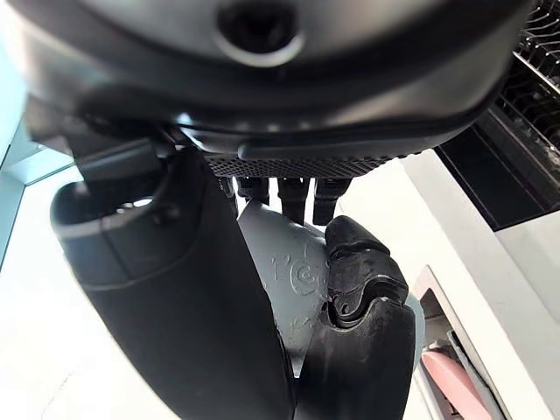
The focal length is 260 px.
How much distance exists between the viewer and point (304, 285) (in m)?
0.092

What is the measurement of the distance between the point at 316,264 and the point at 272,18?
74 millimetres

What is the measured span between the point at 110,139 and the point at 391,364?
3.39 inches

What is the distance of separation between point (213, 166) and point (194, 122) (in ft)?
0.089

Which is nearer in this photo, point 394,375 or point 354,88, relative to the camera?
point 354,88

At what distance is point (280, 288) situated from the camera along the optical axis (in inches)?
3.72

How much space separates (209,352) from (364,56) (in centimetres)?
6.5

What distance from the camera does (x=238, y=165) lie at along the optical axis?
7.8 centimetres

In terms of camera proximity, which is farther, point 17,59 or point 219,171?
point 219,171

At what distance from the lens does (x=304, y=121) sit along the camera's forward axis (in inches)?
2.09

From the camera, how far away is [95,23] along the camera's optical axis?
3.9cm

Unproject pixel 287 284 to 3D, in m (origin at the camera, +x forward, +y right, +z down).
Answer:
(0.094, 0.003, 0.023)

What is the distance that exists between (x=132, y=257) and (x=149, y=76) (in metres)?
0.031

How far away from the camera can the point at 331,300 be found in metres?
0.082

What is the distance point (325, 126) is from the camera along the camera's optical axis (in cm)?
5.5

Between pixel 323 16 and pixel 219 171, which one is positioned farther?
pixel 219 171

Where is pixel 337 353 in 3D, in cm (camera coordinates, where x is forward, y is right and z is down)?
(7.6, 1.6, 3.8)

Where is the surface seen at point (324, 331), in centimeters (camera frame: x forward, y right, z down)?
(7.7, 1.3, 3.2)

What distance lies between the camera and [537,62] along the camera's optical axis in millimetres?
334

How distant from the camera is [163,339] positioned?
5.4 centimetres
